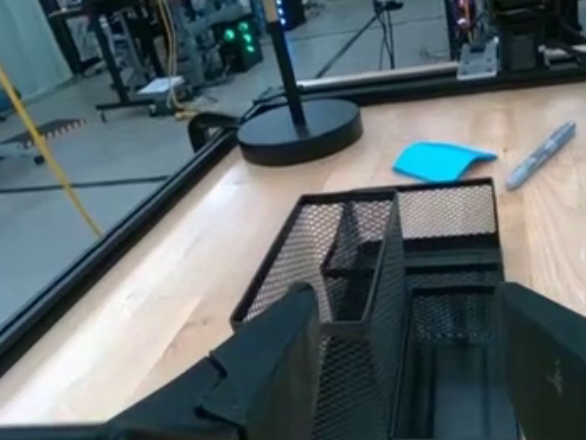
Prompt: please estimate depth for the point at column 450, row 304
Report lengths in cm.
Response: The camera is 33.5 centimeters from the point at column 450, row 304.

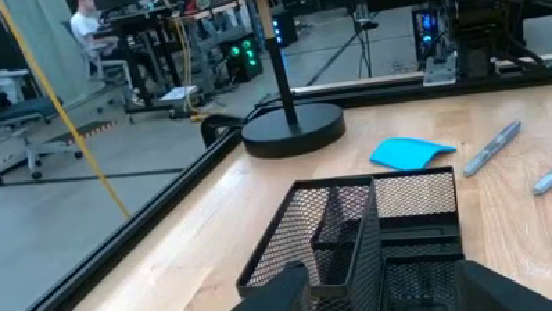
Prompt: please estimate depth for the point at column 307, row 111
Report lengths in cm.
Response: The camera is 71.3 centimeters from the point at column 307, row 111.

